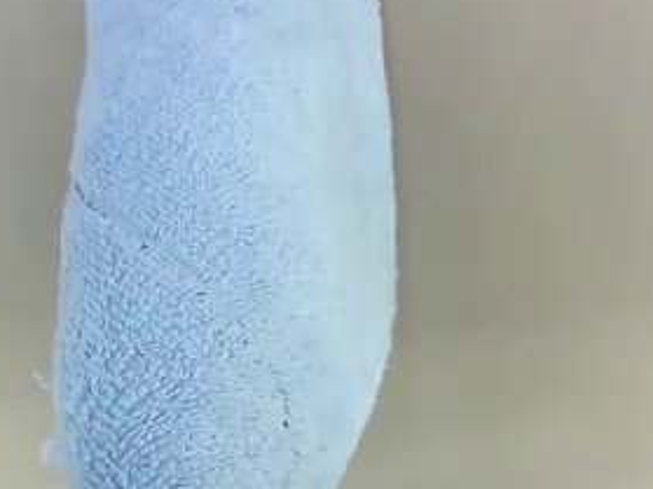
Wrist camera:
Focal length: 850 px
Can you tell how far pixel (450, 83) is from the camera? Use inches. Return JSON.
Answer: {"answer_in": 10.4}
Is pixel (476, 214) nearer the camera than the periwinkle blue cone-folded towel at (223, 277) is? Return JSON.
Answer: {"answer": false}
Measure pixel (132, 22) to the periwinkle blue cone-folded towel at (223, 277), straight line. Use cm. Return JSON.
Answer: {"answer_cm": 6.9}
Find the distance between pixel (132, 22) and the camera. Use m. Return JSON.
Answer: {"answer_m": 0.177}
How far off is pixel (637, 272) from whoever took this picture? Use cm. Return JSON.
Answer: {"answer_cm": 28.3}
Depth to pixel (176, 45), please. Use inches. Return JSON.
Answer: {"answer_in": 6.7}
